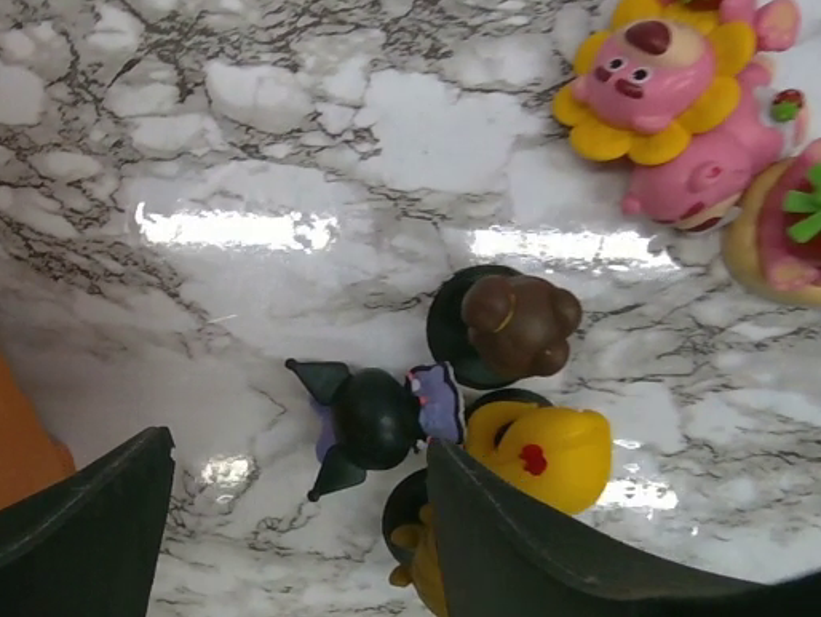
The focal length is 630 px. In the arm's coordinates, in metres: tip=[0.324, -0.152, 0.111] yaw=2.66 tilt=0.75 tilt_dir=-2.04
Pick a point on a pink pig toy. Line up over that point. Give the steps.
Pink pig toy: pixel (690, 192)
Spot straight below the gripper: (306, 393)
Gap right in the picture ≈ 0.124 m
Gap up in the picture ≈ 0.070 m
Picture right, in the arm's axes = (cos(yaw), sin(yaw)) = (cos(2.66), sin(2.66)) = (-0.886, 0.463)
Picture up, in the arm's axes = (-sin(yaw), cos(yaw)) = (-0.463, -0.886)
Move = gap right × picture right + gap up × picture up = 0.124 × (-0.886, 0.463) + 0.070 × (-0.463, -0.886) = (-0.142, -0.005) m
Goal = tip + move = (0.324, -0.152) + (-0.142, -0.005) = (0.182, -0.157) m
Length of the move = √((-0.142)² + (-0.005)²) = 0.142 m
Lined up before the move (within 0.02 m)? 0.142 ≥ 0.02, so no
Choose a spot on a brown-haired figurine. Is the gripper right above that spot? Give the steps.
Brown-haired figurine: pixel (502, 323)
Spot straight below the gripper: (306, 393)
Gap right in the picture ≈ 0.060 m
Gap up in the picture ≈ 0.030 m
Picture right, in the arm's axes = (cos(yaw), sin(yaw)) = (cos(2.66), sin(2.66)) = (-0.886, 0.463)
Picture up, in the arm's axes = (-sin(yaw), cos(yaw)) = (-0.463, -0.886)
Move = gap right × picture right + gap up × picture up = 0.060 × (-0.886, 0.463) + 0.030 × (-0.463, -0.886) = (-0.067, 0.001) m
Goal = tip + move = (0.324, -0.152) + (-0.067, 0.001) = (0.257, -0.151) m
Length of the move = √((-0.067)² + 0.001²) = 0.067 m
Lined up (within 0.02 m)? 0.067 ≥ 0.02, so no
